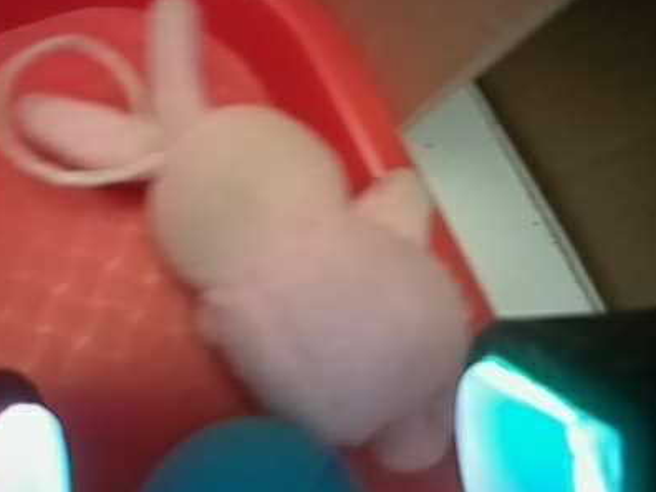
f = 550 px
What depth does the camera see the spot at pixel (x=625, y=214) at? No need to be exact. 13 cm
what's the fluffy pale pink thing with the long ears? it's a plush bunny toy.
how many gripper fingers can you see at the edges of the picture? two of them
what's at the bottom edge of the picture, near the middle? a rounded blue object
Say the depth of the spot at pixel (x=363, y=136). No need to be exact. 11 cm
